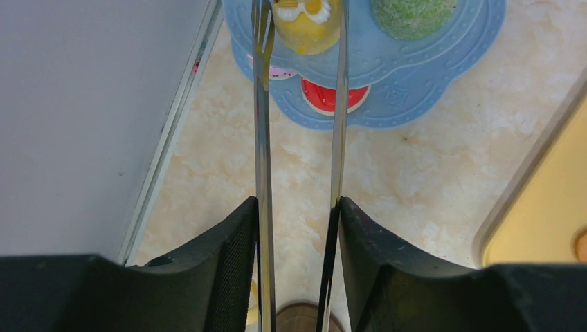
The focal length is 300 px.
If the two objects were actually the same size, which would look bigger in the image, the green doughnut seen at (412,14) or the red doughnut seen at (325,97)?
The green doughnut.
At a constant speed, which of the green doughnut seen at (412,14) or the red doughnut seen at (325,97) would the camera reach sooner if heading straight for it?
The green doughnut.
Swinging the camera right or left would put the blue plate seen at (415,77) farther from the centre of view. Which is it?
Left.
